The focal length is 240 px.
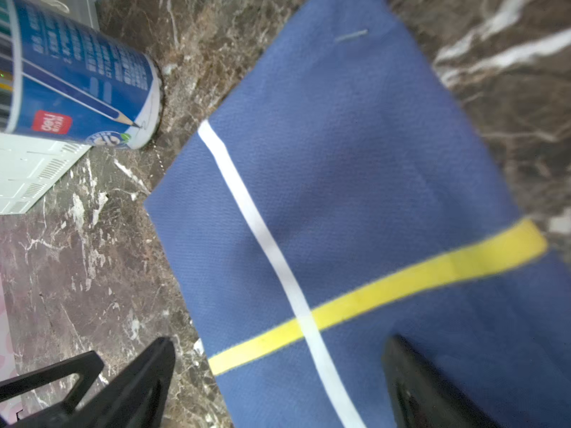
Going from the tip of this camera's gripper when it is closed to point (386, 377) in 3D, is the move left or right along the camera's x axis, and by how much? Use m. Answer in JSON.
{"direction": "right", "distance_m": 0.043}

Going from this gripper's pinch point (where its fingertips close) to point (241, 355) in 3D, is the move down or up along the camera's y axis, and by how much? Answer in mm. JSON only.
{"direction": "down", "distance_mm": 21}

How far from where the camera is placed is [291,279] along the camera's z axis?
114mm

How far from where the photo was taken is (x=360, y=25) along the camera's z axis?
0.095 m

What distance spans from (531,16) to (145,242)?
0.779 ft

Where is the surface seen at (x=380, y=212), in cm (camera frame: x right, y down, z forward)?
(3.7, 0.0, 9.6)

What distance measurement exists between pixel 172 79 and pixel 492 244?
192 millimetres

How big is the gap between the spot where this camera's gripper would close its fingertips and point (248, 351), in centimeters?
4.0

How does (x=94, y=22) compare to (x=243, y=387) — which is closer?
(x=243, y=387)

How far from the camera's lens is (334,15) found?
0.098 m

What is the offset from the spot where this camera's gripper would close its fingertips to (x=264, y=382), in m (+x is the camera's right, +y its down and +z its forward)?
(-0.007, 0.030, 0.028)

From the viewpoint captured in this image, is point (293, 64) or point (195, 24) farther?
point (195, 24)

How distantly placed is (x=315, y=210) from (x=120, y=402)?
8.7 cm

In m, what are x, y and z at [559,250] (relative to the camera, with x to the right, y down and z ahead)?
(0.084, 0.011, 0.077)

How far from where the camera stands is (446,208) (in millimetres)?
86

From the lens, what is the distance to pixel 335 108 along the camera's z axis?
0.325 ft

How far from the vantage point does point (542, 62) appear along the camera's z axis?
77mm

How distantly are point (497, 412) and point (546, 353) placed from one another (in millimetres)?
25

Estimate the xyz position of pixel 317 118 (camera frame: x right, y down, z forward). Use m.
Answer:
(0.013, -0.038, 0.103)

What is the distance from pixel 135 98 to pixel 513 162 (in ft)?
0.631

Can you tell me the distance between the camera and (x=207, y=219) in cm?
13.6

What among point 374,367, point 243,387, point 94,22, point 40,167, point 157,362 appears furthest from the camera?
point 40,167

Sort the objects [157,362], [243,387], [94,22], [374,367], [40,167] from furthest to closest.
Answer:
[40,167] → [94,22] → [243,387] → [374,367] → [157,362]

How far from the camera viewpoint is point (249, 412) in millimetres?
128

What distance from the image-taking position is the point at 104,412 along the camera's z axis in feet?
0.185

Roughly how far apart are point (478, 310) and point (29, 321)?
2.030 feet

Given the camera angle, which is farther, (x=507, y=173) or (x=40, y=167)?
(x=40, y=167)
